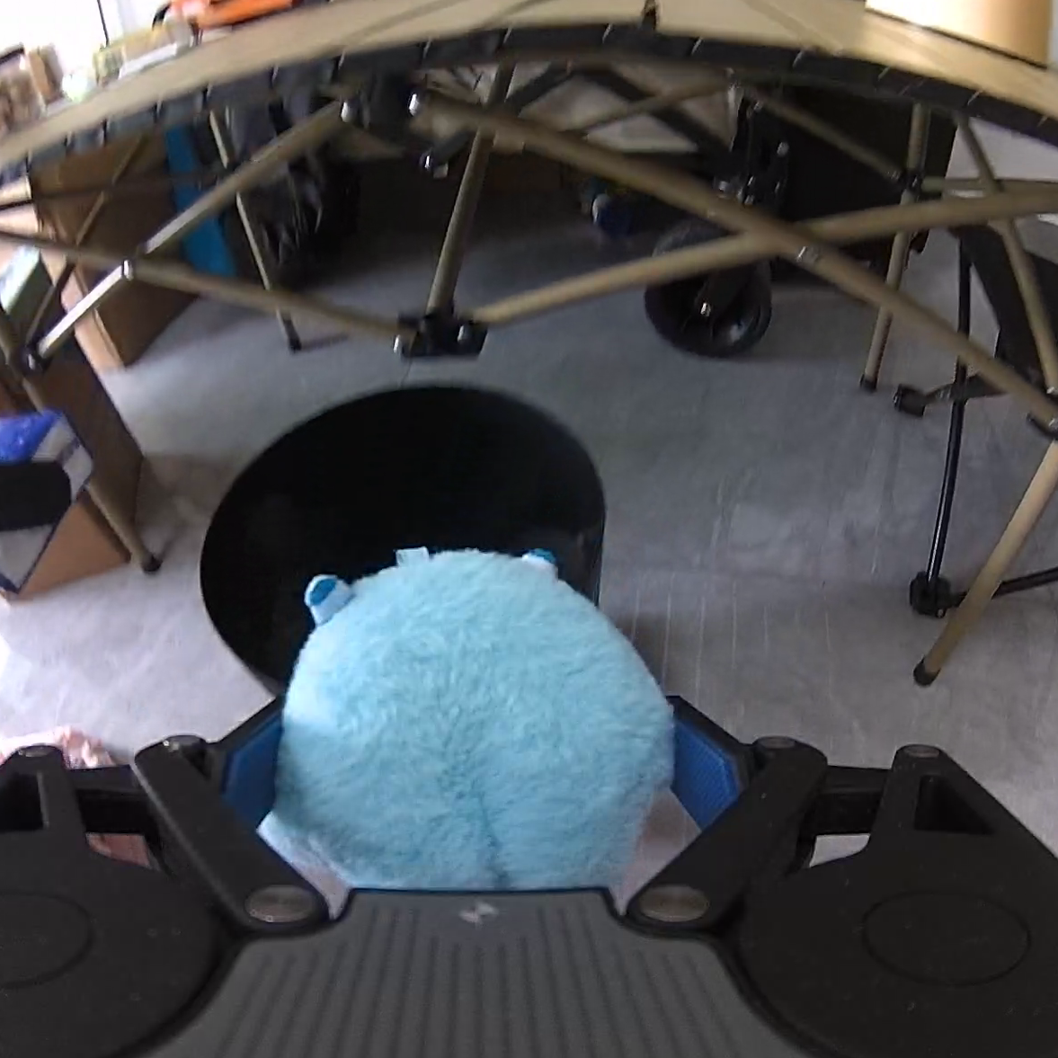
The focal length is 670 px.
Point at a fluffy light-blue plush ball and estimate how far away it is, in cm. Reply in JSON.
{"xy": [474, 727], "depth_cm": 10.8}
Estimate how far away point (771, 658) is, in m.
0.559
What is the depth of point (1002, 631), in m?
0.525
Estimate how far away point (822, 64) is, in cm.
14.6
